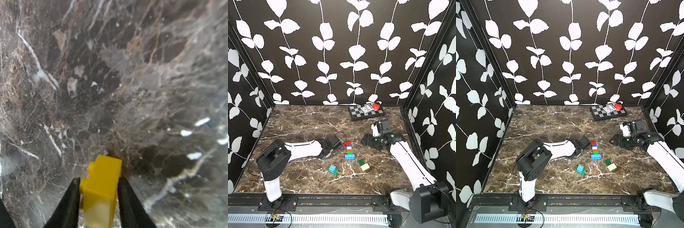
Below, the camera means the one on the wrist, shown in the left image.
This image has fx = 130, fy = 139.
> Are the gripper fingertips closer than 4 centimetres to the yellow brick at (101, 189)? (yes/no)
yes
